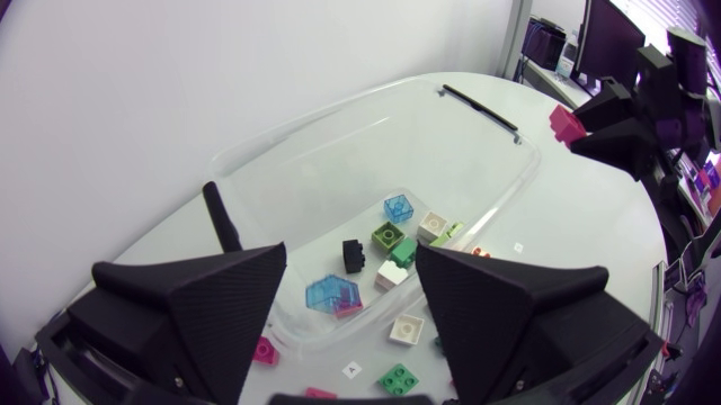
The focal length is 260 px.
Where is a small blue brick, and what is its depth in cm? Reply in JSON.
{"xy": [397, 208], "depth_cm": 34.9}
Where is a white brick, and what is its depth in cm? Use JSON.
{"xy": [392, 273], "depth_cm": 27.9}
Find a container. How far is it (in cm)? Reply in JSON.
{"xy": [473, 134], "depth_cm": 27.2}
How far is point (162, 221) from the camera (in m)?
0.375
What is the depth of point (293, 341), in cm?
10.9
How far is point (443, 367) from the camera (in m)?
0.225
